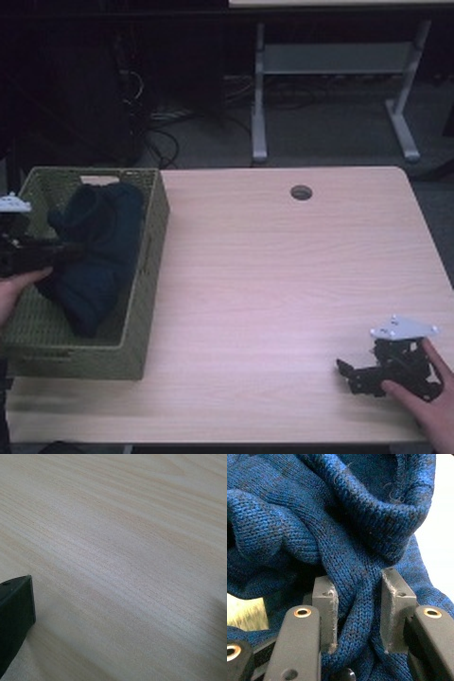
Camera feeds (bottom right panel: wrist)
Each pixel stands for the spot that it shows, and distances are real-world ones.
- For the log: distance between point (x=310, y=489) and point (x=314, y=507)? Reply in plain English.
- That's roughly 9 millimeters.
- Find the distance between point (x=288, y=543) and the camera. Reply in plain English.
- I'd say 83 millimeters.
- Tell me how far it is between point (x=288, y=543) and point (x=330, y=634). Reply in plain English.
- 41 millimeters
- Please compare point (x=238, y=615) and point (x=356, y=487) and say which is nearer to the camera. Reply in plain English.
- Closer: point (x=356, y=487)
